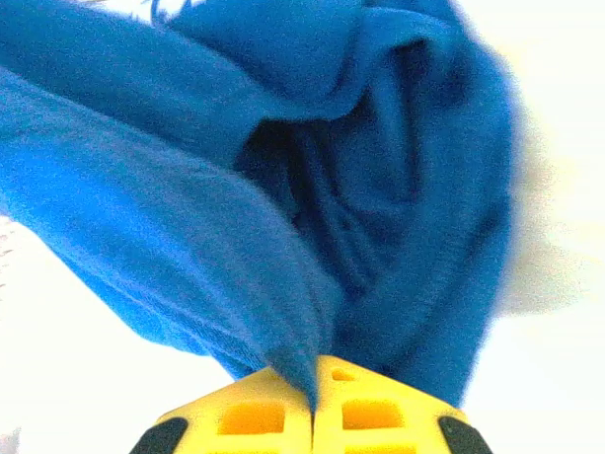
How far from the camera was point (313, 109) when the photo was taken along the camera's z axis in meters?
0.18

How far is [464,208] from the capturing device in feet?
0.56

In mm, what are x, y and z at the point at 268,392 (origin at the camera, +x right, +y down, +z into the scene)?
(-6, 31, 72)

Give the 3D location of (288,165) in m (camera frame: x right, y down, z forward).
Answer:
(-0.007, -0.032, 0.203)

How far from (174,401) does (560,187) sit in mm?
318

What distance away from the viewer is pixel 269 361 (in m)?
0.08

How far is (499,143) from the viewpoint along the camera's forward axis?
6.80 inches

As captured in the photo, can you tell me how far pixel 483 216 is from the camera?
170 mm

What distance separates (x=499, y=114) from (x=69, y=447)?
54.7 cm

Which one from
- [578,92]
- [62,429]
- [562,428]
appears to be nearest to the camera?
[562,428]

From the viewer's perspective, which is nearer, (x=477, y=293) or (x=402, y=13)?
(x=477, y=293)

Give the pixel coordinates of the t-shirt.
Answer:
(286, 236)

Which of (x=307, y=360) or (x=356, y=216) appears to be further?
(x=356, y=216)

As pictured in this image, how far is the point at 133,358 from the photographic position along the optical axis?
388mm

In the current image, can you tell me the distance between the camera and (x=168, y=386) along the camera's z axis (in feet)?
1.10

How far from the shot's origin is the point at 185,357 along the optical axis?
1.074 ft

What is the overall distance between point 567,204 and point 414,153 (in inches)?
2.72

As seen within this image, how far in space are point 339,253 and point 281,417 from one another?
0.390 ft
